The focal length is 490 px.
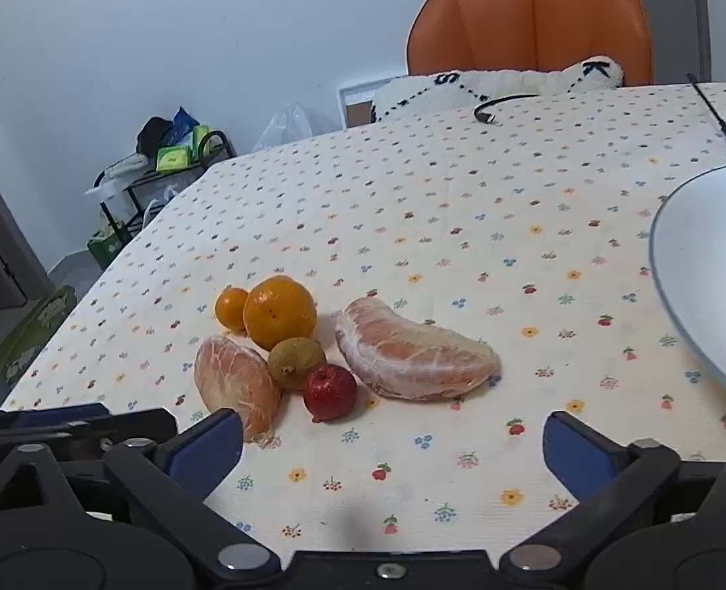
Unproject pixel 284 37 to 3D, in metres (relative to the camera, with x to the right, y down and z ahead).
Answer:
(-0.298, -0.942, 1.635)

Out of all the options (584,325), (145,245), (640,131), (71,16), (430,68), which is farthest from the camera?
(71,16)

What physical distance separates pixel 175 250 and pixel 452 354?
0.32 metres

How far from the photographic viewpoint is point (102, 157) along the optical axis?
6.834 ft

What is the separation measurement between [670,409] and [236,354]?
203 mm

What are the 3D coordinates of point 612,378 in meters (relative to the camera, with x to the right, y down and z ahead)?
(0.106, 0.036, 0.191)

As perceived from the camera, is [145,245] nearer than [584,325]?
No

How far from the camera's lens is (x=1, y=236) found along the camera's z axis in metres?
2.27

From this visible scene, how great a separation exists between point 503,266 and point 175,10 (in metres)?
1.91

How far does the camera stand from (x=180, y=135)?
185.0 centimetres

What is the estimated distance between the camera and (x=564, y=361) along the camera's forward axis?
208 millimetres

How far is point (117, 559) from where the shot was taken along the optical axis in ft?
0.17

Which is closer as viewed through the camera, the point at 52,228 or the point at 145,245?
the point at 145,245

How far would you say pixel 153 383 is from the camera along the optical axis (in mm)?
283

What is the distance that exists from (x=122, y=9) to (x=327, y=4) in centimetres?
88.0

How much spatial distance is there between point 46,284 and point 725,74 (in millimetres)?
3347

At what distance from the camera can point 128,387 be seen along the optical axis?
11.31 inches

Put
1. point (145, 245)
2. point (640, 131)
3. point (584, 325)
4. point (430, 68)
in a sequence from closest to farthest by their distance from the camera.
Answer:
1. point (584, 325)
2. point (640, 131)
3. point (145, 245)
4. point (430, 68)

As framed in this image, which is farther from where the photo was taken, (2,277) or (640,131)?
(2,277)

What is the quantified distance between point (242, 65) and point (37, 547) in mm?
1956

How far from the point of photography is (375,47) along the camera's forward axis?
1.61 meters

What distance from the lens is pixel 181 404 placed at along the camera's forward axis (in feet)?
0.85

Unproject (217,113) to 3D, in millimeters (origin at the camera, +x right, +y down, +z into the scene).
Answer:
(-598, -733, 1869)
